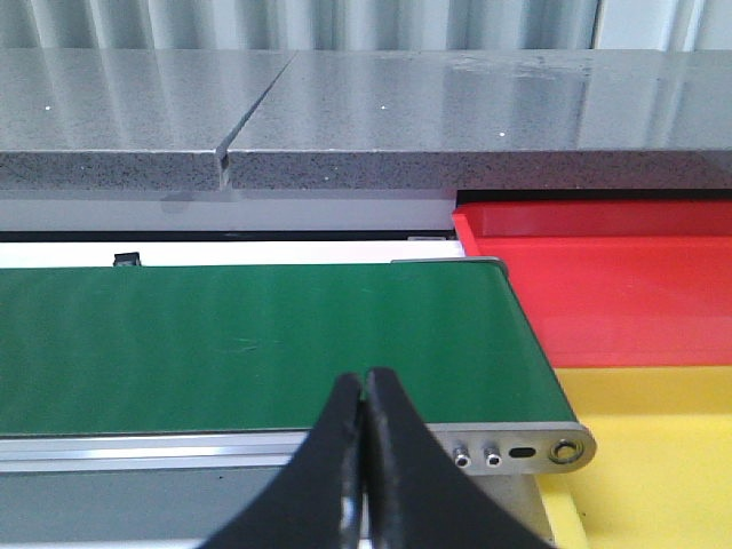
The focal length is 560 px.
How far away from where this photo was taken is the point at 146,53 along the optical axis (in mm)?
1011

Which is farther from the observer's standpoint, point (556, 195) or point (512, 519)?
point (556, 195)

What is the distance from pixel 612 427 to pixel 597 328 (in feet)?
0.34

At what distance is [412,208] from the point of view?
555mm

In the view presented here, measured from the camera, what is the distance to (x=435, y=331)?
0.31m

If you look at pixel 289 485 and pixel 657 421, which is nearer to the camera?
pixel 289 485

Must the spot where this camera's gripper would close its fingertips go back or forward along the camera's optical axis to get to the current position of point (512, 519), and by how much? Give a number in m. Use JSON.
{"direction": "back", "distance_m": 0.050}

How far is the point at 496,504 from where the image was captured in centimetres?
7.1

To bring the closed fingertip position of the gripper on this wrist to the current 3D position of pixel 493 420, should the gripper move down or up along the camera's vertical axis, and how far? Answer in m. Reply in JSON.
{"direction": "down", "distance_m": 0.039}

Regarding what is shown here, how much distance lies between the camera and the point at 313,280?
0.36 metres

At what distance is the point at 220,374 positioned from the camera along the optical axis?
282 mm

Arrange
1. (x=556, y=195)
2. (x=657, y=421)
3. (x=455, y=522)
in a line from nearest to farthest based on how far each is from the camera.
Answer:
(x=455, y=522), (x=657, y=421), (x=556, y=195)

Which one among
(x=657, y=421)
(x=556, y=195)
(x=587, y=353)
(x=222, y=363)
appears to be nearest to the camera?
(x=222, y=363)

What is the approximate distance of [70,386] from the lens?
0.27 m

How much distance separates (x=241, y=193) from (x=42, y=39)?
2.651 ft

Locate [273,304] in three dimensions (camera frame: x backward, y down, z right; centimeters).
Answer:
(-33.7, 2.6, -5.3)

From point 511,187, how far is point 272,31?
2.426 feet

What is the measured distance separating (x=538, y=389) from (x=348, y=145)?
321 mm

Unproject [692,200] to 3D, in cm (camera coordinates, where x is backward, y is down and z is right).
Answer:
(-54.6, -5.8, 31.7)

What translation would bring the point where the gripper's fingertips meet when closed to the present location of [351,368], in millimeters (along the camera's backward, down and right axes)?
(-170, 23, -9)

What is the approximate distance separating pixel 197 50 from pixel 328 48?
0.818ft

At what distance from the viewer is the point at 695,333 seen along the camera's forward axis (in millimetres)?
421

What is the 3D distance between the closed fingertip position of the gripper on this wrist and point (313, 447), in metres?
0.03

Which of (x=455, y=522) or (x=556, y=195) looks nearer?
(x=455, y=522)

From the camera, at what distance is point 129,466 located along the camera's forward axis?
0.25 metres

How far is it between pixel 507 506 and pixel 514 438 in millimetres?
53

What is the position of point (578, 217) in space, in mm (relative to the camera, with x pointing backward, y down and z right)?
(-551, -42, 210)
